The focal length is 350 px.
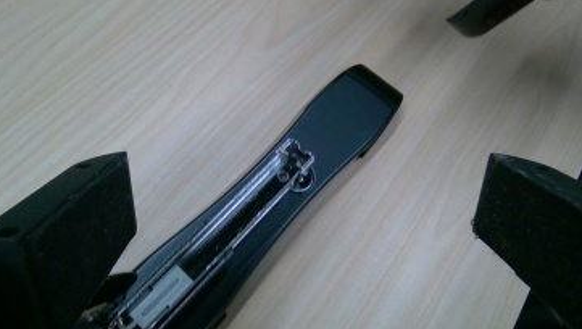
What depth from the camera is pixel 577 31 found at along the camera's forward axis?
0.324m

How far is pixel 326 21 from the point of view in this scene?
0.942ft

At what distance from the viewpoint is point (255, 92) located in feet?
0.825

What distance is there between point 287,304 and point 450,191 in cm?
13.4

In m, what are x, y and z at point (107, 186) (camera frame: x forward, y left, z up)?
(0.078, 0.042, -0.005)

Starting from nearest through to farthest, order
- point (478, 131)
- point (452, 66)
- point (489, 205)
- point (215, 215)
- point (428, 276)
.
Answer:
1. point (489, 205)
2. point (215, 215)
3. point (428, 276)
4. point (478, 131)
5. point (452, 66)

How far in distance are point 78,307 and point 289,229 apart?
0.508ft

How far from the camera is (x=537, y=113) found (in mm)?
280

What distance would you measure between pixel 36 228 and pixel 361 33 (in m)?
0.278

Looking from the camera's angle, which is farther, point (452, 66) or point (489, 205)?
point (452, 66)

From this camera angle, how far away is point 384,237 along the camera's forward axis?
223 millimetres

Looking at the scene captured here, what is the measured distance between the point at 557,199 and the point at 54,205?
0.099 meters

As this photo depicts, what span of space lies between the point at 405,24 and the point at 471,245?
0.185 meters

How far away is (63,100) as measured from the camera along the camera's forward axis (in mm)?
229

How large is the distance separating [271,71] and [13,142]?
17.6cm

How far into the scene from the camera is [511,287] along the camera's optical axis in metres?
0.222

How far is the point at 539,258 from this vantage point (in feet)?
0.256

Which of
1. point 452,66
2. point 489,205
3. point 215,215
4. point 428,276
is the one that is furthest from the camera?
point 452,66

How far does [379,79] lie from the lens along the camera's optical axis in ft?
0.829

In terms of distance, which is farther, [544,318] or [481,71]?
[481,71]

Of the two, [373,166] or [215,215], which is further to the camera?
[373,166]

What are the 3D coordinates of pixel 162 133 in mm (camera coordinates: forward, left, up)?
(230, 86, 21)

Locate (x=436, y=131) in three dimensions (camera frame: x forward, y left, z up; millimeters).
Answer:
(260, -106, 24)
